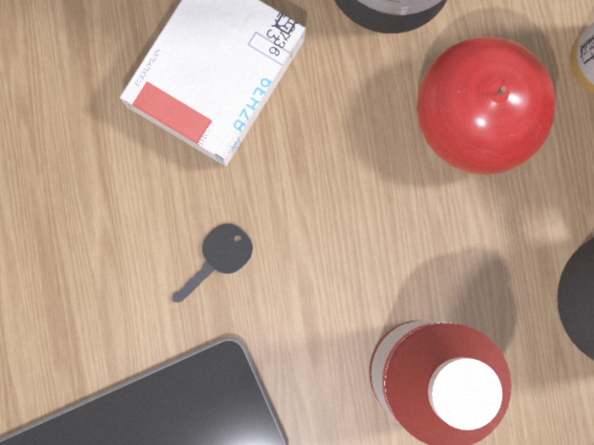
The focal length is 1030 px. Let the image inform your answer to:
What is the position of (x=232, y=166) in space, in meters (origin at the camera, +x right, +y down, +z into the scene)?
(-0.037, -0.032, 0.590)

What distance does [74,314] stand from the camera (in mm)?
582

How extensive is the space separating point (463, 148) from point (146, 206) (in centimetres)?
18.3

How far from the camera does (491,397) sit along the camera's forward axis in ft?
1.44

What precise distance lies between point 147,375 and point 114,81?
6.61 inches

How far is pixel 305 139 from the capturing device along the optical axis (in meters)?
0.59

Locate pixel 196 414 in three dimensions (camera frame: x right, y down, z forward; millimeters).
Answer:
(-55, 106, 571)

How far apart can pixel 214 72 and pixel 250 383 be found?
0.568ft

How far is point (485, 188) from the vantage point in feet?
1.94

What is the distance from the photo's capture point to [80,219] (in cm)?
58.6

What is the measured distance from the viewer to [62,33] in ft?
1.95

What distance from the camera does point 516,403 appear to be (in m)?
0.58

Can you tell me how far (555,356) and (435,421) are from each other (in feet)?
0.50

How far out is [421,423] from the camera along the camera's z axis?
46.8 cm

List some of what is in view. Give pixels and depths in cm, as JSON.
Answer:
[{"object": "bottle", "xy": [441, 382], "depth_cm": 43.8}, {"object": "box", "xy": [214, 66], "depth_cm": 56.4}, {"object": "key", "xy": [219, 255], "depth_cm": 58.3}]
